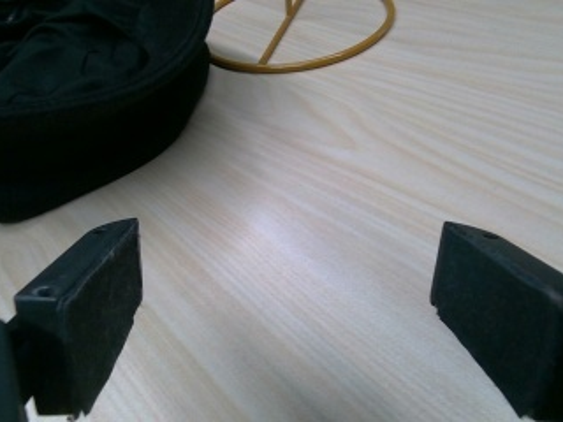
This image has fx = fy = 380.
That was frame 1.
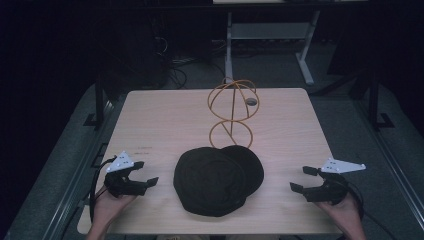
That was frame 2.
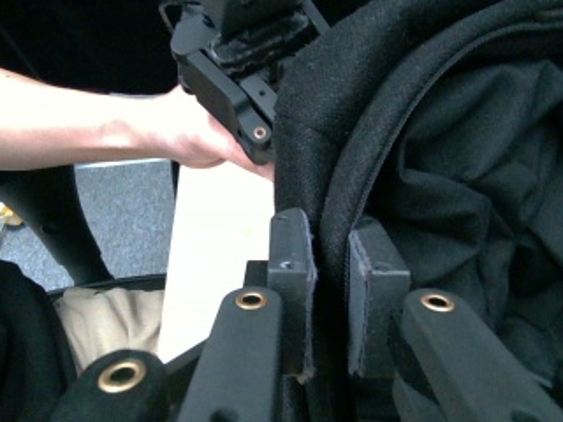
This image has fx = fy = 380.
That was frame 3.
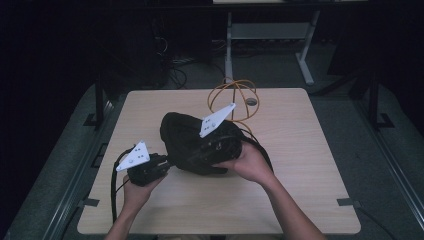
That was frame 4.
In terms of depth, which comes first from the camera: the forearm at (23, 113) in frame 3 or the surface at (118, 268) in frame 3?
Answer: the forearm at (23, 113) in frame 3
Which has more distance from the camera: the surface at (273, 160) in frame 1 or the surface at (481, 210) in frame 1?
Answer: the surface at (273, 160) in frame 1
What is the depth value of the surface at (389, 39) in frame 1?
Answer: approximately 27.1 cm
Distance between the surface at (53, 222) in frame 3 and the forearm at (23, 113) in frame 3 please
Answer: approximately 21.8 cm
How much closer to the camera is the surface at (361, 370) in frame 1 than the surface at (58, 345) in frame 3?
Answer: 23.3 cm
